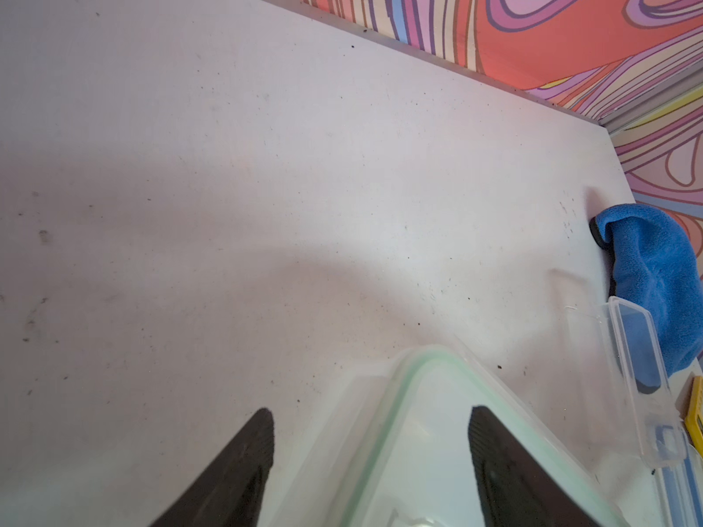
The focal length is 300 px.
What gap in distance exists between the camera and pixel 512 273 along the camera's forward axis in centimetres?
27.5

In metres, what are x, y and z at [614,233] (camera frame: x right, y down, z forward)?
(0.368, -0.039, 0.385)

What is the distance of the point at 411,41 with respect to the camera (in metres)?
0.32

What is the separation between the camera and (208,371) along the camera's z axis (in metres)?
0.14

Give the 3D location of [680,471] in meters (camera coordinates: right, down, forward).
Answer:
(0.402, 0.237, 0.334)

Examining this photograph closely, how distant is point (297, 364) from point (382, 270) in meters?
0.08

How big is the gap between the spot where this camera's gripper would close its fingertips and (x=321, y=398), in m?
0.07

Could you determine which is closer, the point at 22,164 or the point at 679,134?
the point at 22,164

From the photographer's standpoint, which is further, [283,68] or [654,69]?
[654,69]

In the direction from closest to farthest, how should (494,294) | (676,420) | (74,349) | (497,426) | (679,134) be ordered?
(497,426) → (74,349) → (494,294) → (676,420) → (679,134)

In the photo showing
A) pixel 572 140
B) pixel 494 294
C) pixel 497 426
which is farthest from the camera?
pixel 572 140

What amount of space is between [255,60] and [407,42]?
203 millimetres

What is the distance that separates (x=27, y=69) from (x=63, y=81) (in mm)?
12

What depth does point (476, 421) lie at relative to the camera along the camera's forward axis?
0.294ft

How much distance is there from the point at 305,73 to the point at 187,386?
0.20 m

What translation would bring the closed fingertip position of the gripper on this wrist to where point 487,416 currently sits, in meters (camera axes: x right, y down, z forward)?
(0.033, -0.007, -0.011)

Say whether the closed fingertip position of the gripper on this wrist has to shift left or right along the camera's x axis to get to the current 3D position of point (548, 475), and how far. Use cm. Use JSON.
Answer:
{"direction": "right", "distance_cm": 3.8}

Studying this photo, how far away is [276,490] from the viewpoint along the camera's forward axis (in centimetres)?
14.4

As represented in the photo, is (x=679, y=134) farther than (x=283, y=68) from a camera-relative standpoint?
Yes

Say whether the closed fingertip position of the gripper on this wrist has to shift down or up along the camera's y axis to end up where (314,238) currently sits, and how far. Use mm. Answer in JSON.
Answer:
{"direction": "up", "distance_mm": 64}

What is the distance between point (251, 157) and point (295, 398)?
0.434 feet

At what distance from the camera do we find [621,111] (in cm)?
55.2

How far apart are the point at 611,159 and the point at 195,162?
668 millimetres

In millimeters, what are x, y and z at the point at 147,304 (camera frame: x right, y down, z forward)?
(-91, 17, 140)

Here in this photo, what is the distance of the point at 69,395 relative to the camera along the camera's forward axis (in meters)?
0.12

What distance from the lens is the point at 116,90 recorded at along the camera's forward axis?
0.16m

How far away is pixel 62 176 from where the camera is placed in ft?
0.45
